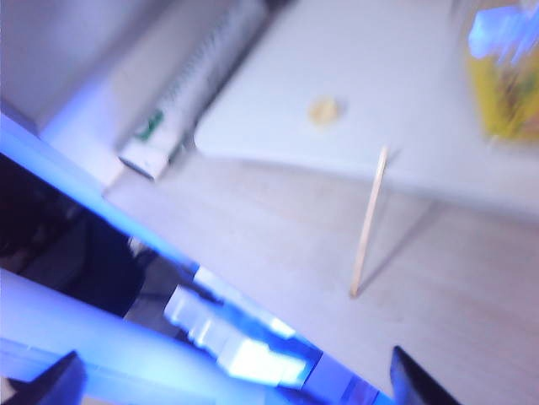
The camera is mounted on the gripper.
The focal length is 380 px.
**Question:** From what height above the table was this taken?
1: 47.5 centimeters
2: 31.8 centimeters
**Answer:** 2: 31.8 centimeters

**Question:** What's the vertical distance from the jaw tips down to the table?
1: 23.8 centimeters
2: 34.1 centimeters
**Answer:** 1: 23.8 centimeters

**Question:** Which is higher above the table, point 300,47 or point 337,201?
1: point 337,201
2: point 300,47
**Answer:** 2: point 300,47

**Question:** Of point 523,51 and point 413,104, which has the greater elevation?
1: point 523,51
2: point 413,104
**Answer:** 1: point 523,51

